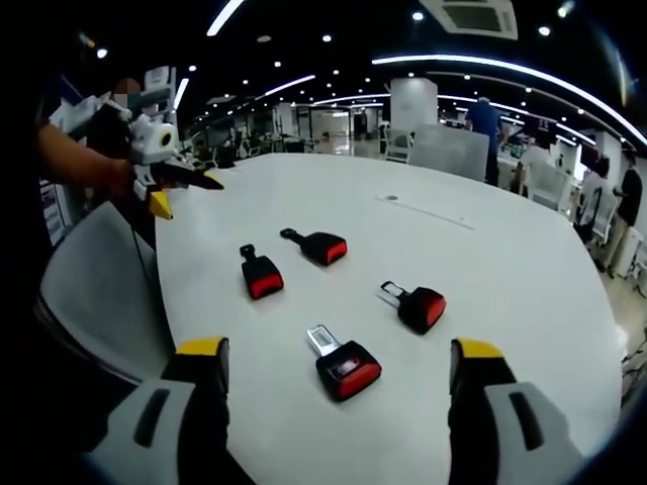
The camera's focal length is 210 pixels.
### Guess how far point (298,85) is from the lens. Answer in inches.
About 198.2 inches

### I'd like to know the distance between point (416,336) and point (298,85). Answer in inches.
About 277.0 inches

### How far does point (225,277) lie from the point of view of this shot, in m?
About 0.320 metres

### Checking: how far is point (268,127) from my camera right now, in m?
About 5.735 metres

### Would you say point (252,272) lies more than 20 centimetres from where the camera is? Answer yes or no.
Yes

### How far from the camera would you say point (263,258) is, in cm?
About 32.0 centimetres

